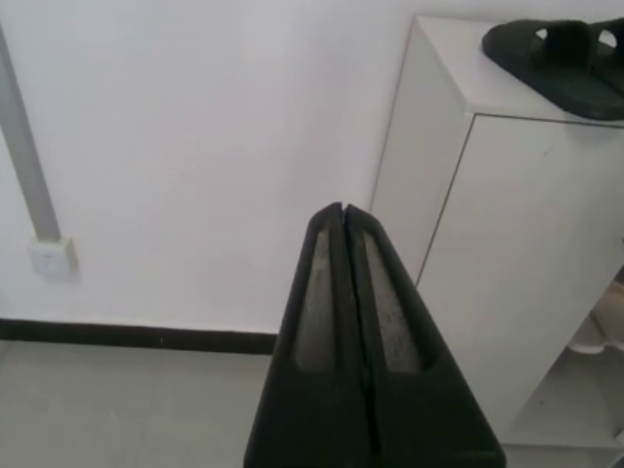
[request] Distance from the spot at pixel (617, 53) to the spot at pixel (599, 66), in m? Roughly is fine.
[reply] roughly 0.07 m
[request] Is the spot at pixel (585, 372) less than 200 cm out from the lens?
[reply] yep
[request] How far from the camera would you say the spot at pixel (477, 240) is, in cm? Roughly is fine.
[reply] roughly 58 cm
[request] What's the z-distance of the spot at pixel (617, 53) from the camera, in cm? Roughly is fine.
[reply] roughly 58 cm
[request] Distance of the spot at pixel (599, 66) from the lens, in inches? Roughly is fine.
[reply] roughly 21 in
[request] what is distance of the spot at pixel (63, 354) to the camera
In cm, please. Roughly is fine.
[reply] roughly 105 cm
